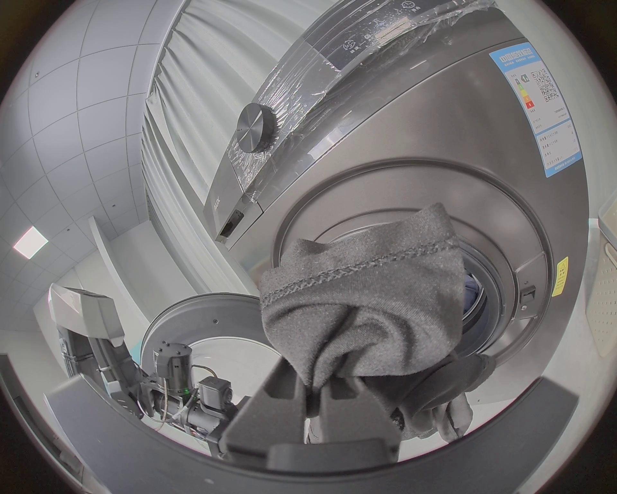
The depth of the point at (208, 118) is 789 millimetres.
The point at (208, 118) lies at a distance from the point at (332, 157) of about 1156 millimetres.
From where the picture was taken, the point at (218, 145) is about 854 millimetres away.
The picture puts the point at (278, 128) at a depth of 154 millimetres.
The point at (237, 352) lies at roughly 284 millimetres from the camera.
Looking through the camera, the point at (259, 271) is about 349 millimetres away.
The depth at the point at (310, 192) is 185 millimetres.
